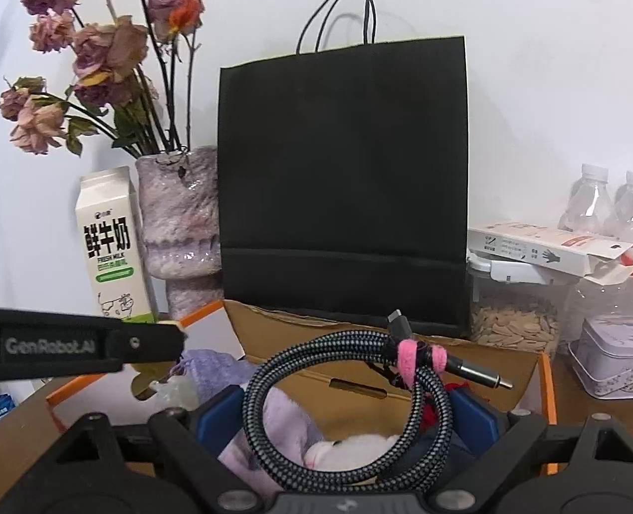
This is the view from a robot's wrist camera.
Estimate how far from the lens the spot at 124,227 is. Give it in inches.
Roughly 15.6 inches.
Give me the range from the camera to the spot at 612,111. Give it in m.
Looks like 0.307 metres.
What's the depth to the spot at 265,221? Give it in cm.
Estimated at 37.0 centimetres.
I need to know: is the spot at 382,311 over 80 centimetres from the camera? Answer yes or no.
no
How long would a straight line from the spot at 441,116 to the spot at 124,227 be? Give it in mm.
Just about 356 millimetres.
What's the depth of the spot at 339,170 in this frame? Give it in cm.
Looks like 32.9 centimetres.
